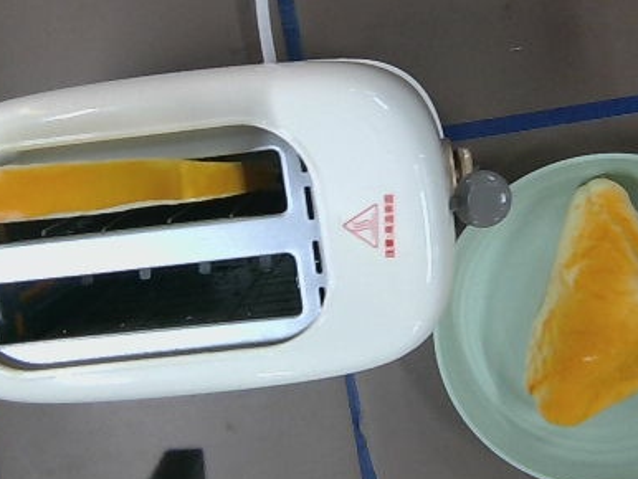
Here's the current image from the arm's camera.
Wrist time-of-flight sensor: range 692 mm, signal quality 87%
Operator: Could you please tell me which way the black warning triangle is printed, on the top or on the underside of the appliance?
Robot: The warning triangle is on the top, but it's red rather than black.
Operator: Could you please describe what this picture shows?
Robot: A white two-slot toaster with a yellowish slice in one slot sits on a grey surface marked with blue lines, beside a pale green plate holding a golden-brown, bread-like piece.
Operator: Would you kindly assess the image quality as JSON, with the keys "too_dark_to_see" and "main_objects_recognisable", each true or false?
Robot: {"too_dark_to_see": false, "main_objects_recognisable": true}
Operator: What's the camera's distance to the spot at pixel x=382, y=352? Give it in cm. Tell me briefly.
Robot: Close to 31.0 cm.
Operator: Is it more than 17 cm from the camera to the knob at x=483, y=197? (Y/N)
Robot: Y
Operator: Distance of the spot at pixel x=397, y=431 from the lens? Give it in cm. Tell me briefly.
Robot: 48.7 cm, roughly.
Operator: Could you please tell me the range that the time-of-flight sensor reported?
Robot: It reported 692 mm.
